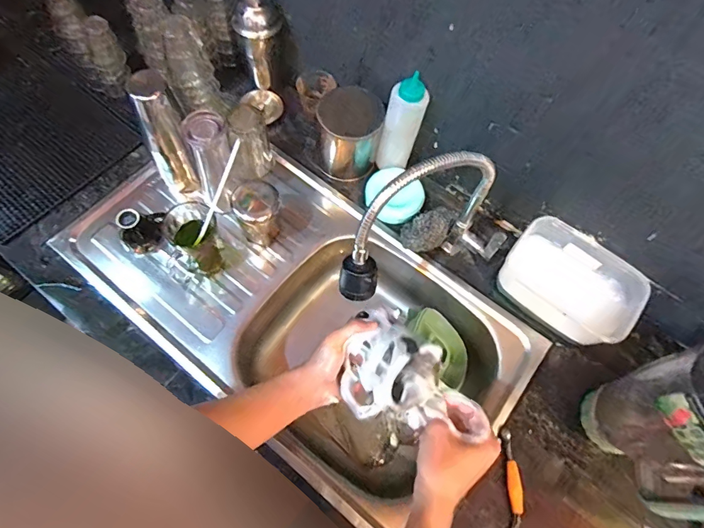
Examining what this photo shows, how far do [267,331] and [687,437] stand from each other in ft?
1.909

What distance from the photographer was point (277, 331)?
0.750 m

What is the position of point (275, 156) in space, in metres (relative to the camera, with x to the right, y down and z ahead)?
(-0.149, -0.208, 0.809)

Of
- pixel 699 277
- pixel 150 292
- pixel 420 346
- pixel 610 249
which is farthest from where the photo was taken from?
pixel 150 292

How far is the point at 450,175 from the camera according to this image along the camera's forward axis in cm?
78.5

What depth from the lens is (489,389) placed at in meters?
0.656

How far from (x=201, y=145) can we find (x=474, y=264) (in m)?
0.483

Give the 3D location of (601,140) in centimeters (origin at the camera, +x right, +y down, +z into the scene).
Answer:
(32.6, -16.2, 56.0)

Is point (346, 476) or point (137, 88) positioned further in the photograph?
point (346, 476)

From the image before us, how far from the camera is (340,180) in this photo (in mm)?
812

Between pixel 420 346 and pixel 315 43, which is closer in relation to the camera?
pixel 420 346

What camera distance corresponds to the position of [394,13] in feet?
2.072

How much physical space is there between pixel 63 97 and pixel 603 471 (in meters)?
1.324

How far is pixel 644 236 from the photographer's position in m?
0.615

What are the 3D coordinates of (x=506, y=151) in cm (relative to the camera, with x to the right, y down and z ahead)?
(24.0, -17.4, 66.1)

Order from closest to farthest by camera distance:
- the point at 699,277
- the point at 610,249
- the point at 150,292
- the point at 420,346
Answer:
the point at 420,346 < the point at 699,277 < the point at 610,249 < the point at 150,292

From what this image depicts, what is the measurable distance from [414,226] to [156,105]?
0.443 m

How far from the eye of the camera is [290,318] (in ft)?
2.496

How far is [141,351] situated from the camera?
629 millimetres

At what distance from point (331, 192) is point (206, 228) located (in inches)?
11.18

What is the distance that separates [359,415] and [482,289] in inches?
14.25

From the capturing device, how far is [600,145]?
0.566 meters

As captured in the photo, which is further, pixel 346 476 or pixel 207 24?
pixel 207 24
